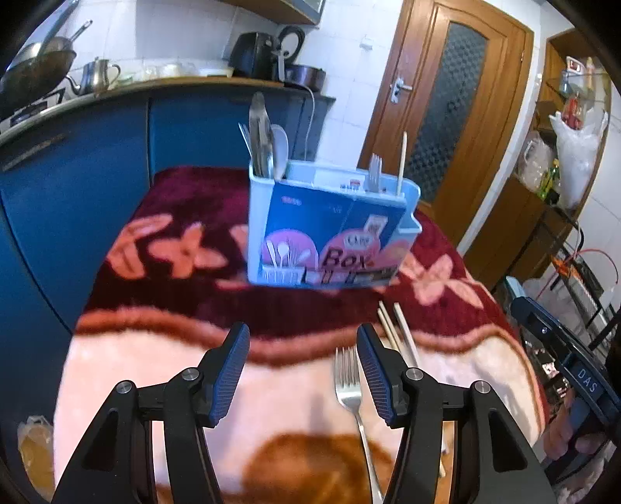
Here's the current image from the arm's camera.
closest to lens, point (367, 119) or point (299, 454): Point (299, 454)
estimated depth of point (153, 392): 2.5in
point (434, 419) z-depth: 2.0in
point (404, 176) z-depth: 53.3in
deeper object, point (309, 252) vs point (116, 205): Point (116, 205)
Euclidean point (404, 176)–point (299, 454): 60.8in
